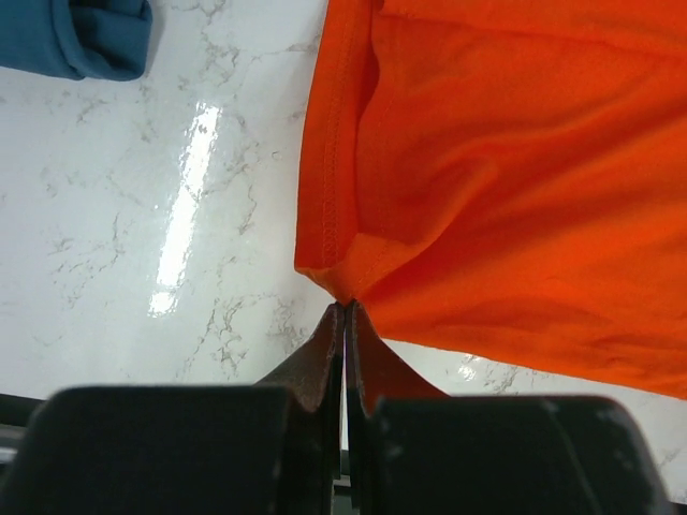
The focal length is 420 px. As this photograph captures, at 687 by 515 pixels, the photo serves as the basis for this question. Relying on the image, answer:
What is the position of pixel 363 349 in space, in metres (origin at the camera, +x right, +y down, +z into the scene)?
(0.003, 0.022, 0.101)

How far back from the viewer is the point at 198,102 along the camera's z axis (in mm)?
222

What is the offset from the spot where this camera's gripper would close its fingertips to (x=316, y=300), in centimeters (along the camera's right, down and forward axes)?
(-2.0, 0.8, 12.0)

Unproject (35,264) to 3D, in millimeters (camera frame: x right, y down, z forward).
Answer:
(-175, 3, 232)

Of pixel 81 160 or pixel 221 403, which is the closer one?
pixel 221 403

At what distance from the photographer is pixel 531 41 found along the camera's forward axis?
230mm

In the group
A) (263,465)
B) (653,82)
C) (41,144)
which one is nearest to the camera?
(263,465)

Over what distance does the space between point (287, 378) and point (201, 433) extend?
52 mm

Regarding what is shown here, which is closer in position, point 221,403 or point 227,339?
point 221,403

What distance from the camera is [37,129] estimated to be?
212 millimetres

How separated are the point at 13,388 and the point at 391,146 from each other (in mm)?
267

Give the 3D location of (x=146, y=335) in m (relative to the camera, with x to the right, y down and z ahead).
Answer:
(-0.124, 0.047, 0.256)

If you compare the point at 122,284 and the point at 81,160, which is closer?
the point at 81,160

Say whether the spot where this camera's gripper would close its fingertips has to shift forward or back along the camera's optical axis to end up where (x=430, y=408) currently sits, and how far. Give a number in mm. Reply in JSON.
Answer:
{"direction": "back", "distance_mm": 116}

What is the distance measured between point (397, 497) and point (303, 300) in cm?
23.9

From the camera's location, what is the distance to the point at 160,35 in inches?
8.25

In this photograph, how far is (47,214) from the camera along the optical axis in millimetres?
225

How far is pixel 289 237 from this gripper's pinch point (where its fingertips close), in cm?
11.4

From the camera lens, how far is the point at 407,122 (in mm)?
232

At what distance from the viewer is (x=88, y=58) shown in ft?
0.59

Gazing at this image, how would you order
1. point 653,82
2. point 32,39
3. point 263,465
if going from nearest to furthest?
1. point 263,465
2. point 32,39
3. point 653,82

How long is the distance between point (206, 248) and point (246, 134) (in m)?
0.07

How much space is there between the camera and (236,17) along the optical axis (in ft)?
0.70

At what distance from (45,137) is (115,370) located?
140 millimetres

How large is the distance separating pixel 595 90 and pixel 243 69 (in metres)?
0.20

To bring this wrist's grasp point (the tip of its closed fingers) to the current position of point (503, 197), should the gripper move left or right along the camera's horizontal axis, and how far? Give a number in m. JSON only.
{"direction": "right", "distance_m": 0.090}

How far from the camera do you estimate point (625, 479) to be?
0.03 m
